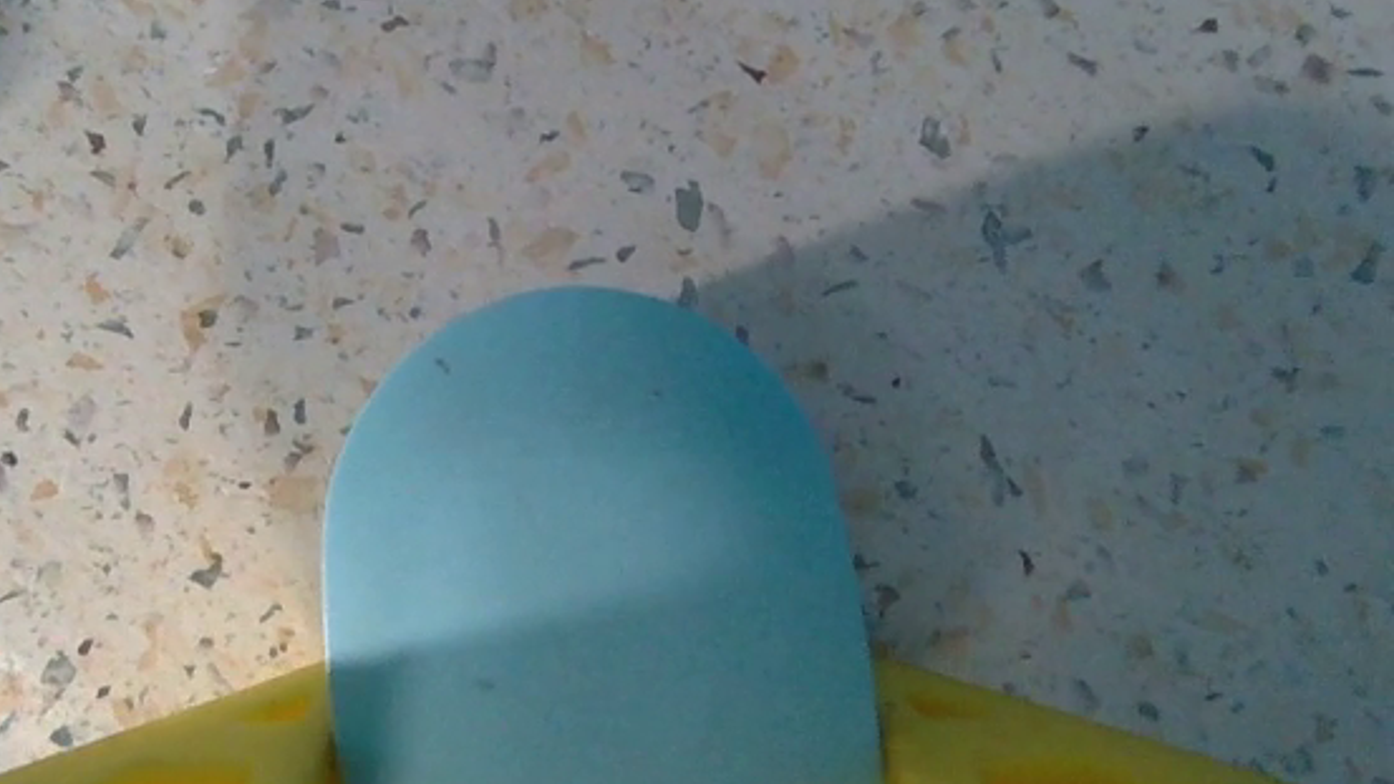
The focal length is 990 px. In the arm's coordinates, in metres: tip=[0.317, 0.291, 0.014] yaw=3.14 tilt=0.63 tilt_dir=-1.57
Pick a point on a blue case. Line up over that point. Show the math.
Blue case: at (591, 586)
Spot straight below the gripper: (605, 709)
Offset right in the image ~ -0.001 m
Offset up in the image ~ 0.013 m
Image right, in the arm's axes = (cos(yaw), sin(yaw)) = (cos(3.14), sin(3.14)) = (-1.000, 0.002)
Image up, in the arm's axes = (-sin(yaw), cos(yaw)) = (-0.002, -1.000)
Move = offset right * image right + offset up * image up = -0.001 * (-1.000, 0.002) + 0.013 * (-0.002, -1.000) = (0.001, -0.013) m
Goal = tip + move = (0.317, 0.291) + (0.001, -0.013) = (0.318, 0.278) m
Distance to move = sqrt(0.001**2 + (-0.013)**2) = 0.013 m
Already lined up (within 0.02 m)? 0.013 < 0.02, so yes
